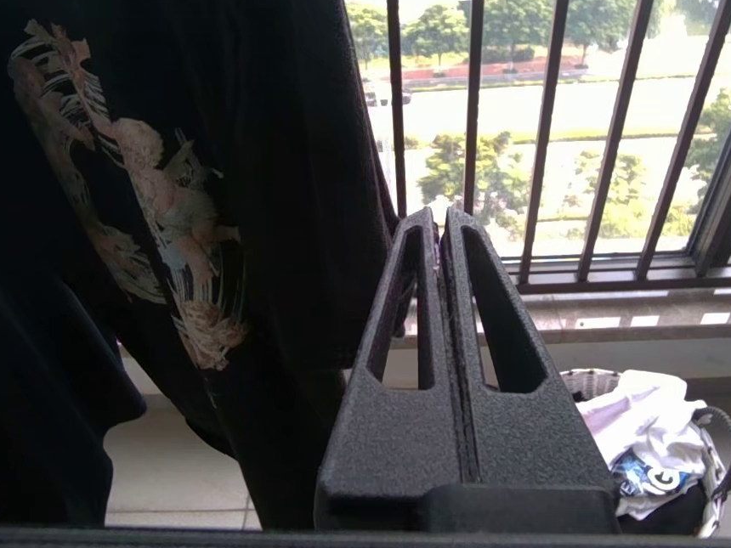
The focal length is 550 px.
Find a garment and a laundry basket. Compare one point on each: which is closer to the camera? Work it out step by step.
Garment: pixel (647, 436), depth ≈ 90.1 cm
Laundry basket: pixel (590, 383), depth ≈ 101.1 cm
Compare the depths: 90.1 < 101.1
Closer: garment
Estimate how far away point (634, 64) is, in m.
0.893
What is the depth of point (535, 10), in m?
0.846
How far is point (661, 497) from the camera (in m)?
0.832
